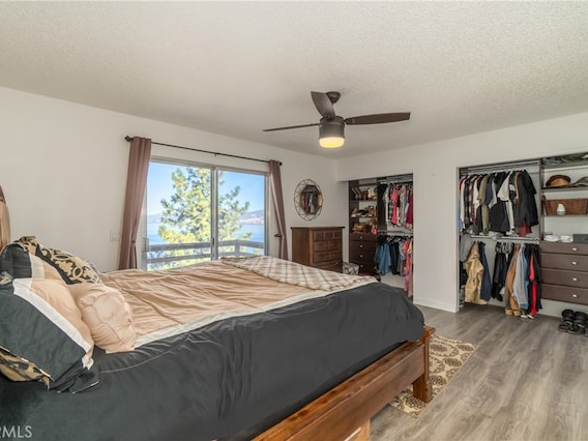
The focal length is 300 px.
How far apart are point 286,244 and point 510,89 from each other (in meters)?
3.25

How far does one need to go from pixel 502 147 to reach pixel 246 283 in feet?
12.1

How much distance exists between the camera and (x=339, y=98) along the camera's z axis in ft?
9.03

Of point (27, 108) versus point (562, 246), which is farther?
point (562, 246)

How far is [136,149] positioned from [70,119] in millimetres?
622

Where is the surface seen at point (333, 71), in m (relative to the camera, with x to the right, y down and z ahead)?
(0.31, -1.14, 2.31)

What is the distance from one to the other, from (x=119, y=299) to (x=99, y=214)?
2399 mm

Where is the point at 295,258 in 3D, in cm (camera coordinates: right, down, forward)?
(2, 62, 488)

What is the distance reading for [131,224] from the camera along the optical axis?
3239mm

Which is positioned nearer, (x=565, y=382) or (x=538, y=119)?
(x=565, y=382)

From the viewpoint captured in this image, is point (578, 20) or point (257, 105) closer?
point (578, 20)

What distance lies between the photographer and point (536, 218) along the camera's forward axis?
12.2ft

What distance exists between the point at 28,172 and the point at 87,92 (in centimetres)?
93

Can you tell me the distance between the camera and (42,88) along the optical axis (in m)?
2.64

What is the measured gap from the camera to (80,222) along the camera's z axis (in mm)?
3040

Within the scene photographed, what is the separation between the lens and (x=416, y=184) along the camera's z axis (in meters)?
4.66

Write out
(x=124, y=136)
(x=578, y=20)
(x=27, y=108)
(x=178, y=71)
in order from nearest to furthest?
(x=578, y=20)
(x=178, y=71)
(x=27, y=108)
(x=124, y=136)

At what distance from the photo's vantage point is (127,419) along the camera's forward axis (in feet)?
3.04

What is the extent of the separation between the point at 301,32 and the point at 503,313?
4.25 m

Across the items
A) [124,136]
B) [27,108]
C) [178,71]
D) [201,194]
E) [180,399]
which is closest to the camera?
[180,399]

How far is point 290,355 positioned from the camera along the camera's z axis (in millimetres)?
1399

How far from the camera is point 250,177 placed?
451cm

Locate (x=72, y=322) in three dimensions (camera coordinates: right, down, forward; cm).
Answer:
(-72, 33, 97)
